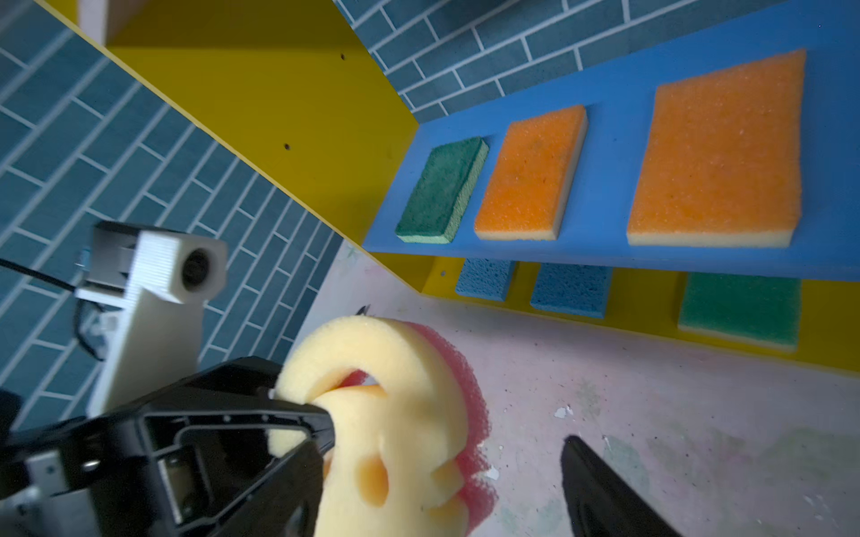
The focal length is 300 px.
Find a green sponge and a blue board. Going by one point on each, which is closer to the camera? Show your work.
Green sponge: pixel (440, 196), depth: about 31.5 cm
Blue board: pixel (754, 41), depth: about 21.8 cm
Compare the depths: 21.8 < 31.5
Answer: blue board
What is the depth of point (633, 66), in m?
0.270
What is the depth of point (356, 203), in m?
0.389
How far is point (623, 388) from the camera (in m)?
0.292
